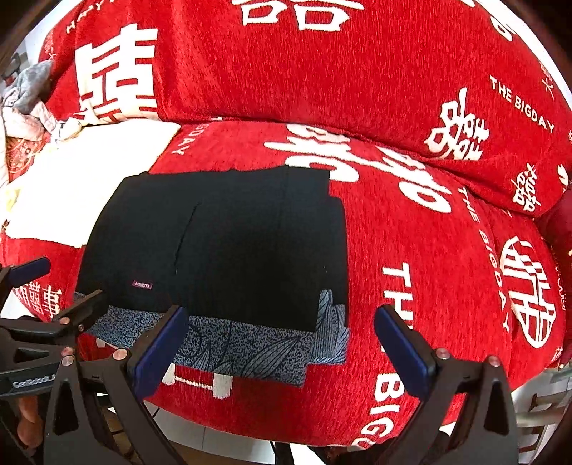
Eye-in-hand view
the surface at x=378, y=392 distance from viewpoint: 0.179 metres
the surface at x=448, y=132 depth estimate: 0.321 metres
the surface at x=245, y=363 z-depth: 0.138 metres
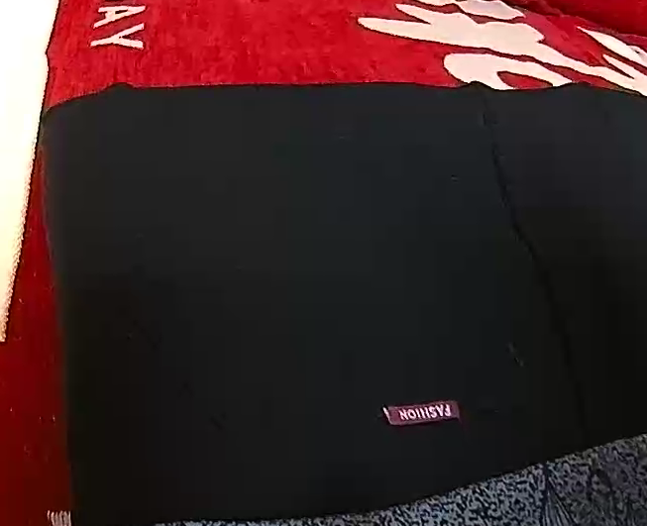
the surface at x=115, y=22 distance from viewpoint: 0.356 metres
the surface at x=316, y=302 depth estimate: 0.176 metres
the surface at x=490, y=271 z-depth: 0.197 metres
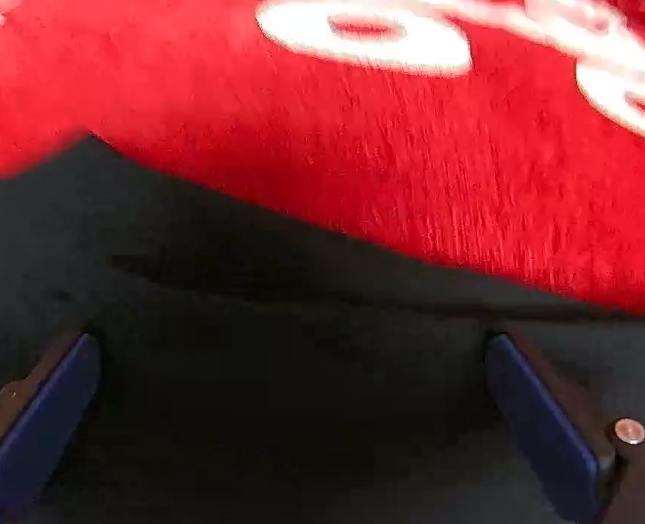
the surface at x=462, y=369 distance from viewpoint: 0.127 metres
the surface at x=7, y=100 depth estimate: 0.187 metres
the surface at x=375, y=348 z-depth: 0.129 metres
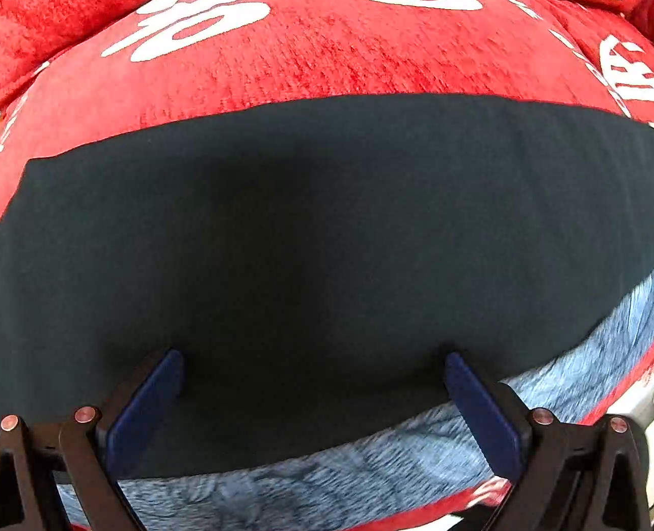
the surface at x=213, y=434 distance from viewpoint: 0.100 metres
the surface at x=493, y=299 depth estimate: 0.114 metres
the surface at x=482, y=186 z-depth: 0.126 metres
